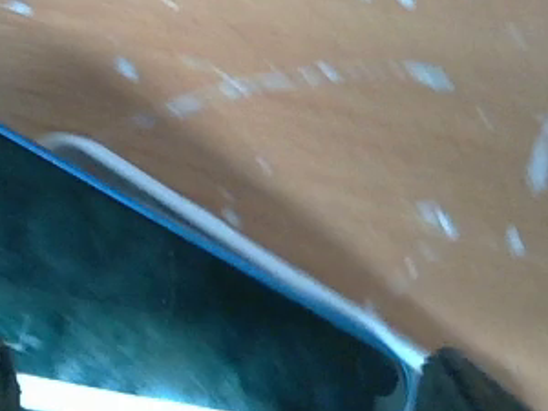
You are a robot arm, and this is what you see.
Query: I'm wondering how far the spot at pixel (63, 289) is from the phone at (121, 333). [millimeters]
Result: The distance is about 18 millimeters.
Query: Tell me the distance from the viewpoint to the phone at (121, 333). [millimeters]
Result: 178 millimeters or so.
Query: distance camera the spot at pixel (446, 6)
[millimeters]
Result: About 191 millimeters from the camera.
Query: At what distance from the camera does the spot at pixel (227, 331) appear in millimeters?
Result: It's 178 millimeters away.
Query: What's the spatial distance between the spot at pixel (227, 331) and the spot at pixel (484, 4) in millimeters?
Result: Just about 107 millimeters.
